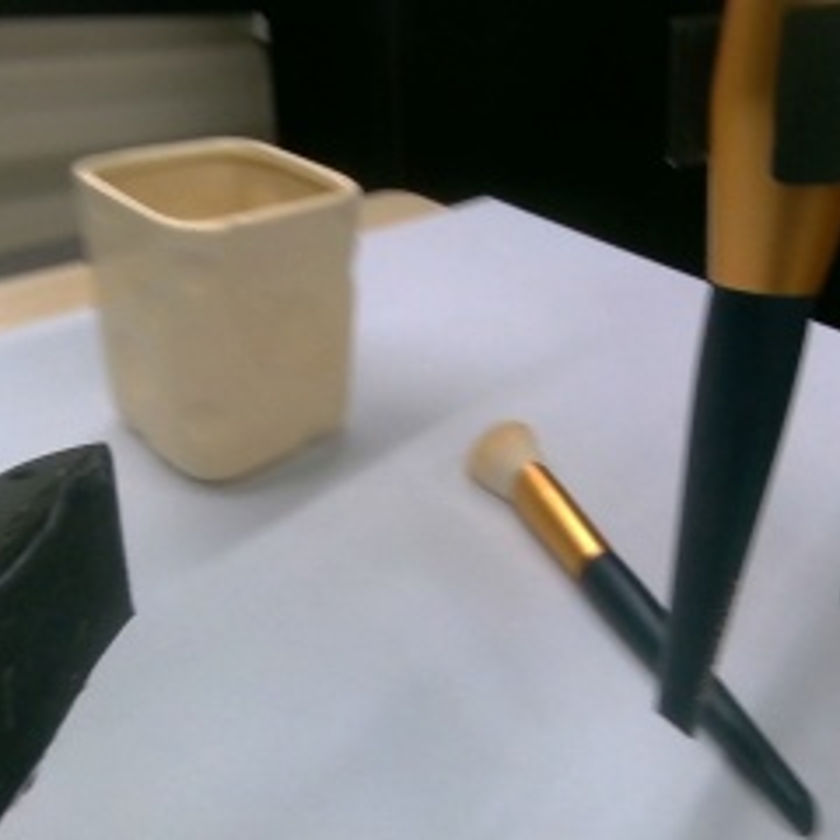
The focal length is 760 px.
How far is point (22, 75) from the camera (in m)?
1.340
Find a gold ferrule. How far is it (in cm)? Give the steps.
Location: (568, 533)
Opposite edges: (521, 475), (588, 561)
Apparent span = √((588 - 521)² + (561 - 475)²) = 109 px
Physical span ≈ 4.2 cm
Depth = focal length × physical span / apparent span = 760 × 4.2 / 109 = 29.3 cm
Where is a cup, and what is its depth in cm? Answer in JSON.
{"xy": [197, 355], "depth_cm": 25.9}
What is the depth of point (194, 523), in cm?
28.1
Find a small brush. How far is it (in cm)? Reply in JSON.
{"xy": [505, 463], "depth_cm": 29.7}
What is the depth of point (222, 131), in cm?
168.4
